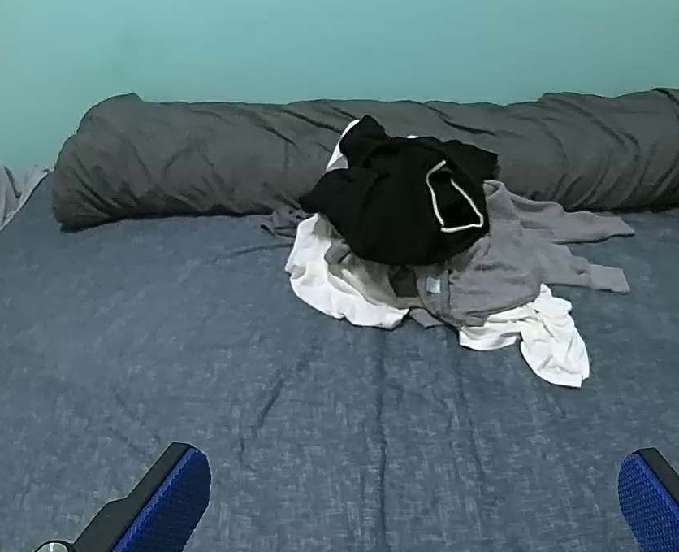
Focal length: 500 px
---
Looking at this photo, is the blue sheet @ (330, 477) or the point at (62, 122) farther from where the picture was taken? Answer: The point at (62, 122) is deeper.
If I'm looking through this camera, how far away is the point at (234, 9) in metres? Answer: Depth: 1.152 m.
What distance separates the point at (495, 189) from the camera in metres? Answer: Looks like 0.865 m.
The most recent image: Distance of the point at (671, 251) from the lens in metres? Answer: I'd estimate 0.883 m.
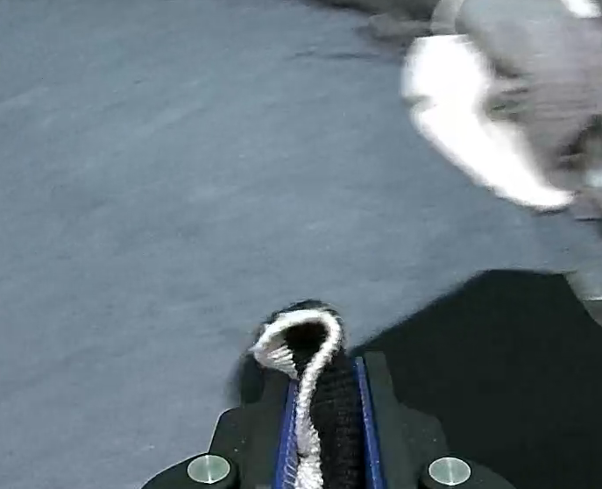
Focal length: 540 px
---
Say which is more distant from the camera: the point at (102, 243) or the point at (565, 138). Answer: I think the point at (565, 138).
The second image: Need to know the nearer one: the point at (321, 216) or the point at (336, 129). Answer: The point at (321, 216) is nearer the lens.
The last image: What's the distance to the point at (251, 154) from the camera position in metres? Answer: The point at (251, 154) sits about 0.564 m away.
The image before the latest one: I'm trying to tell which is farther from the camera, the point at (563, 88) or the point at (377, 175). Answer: the point at (563, 88)
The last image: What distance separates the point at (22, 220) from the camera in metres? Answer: It's about 0.450 m away.
